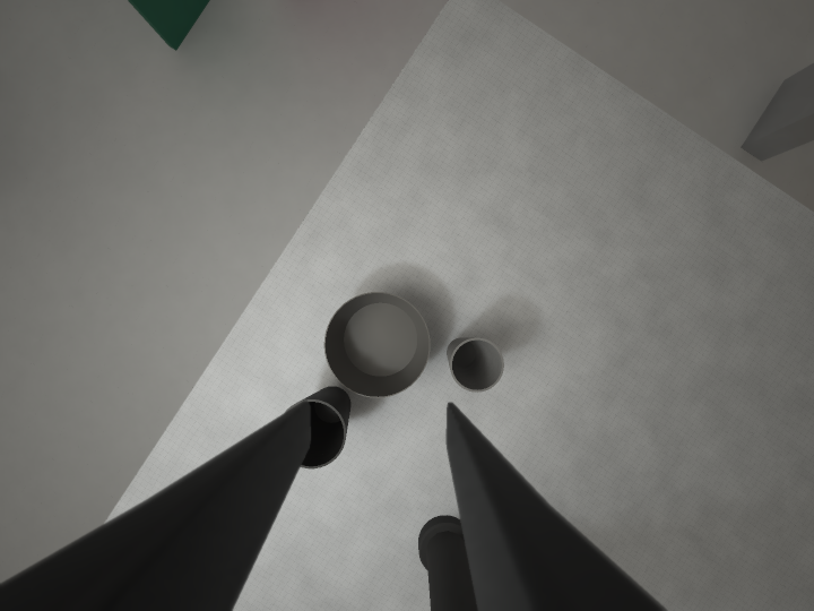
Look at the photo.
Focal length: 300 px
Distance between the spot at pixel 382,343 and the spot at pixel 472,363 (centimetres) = 15
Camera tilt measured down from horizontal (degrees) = 89
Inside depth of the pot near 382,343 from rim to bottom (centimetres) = 6
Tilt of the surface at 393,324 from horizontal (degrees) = 0
